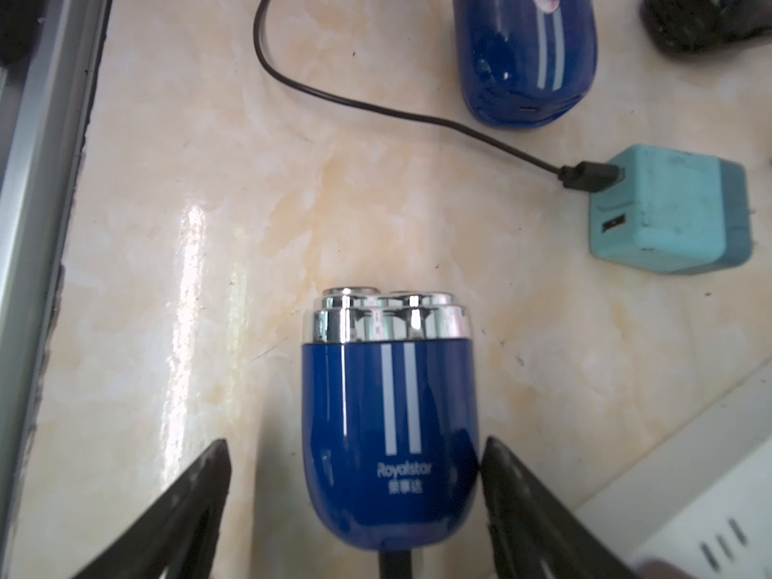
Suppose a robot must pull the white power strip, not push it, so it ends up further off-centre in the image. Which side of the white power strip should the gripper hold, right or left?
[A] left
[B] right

B

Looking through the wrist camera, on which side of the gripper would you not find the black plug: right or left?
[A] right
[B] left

B

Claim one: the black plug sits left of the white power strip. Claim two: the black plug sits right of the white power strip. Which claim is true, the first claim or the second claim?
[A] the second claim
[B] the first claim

B

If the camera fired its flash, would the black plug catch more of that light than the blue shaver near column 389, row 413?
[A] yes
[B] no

B

